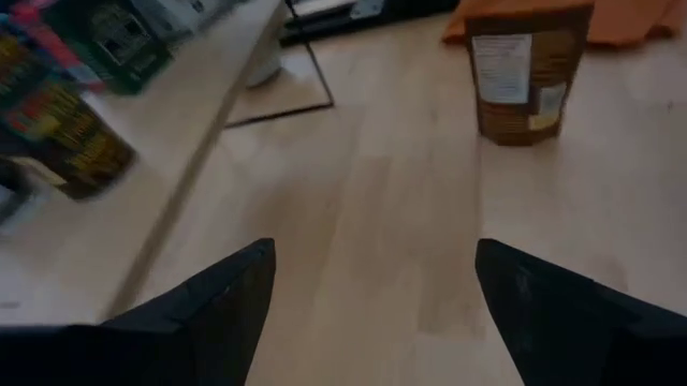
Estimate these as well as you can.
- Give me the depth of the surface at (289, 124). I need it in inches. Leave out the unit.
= 18
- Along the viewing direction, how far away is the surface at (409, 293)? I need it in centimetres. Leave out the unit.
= 26
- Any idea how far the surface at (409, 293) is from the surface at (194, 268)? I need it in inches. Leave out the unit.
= 9
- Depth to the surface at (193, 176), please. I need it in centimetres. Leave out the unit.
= 21
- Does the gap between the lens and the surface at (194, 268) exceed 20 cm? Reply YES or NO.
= YES
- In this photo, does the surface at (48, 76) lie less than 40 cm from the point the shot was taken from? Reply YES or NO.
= YES
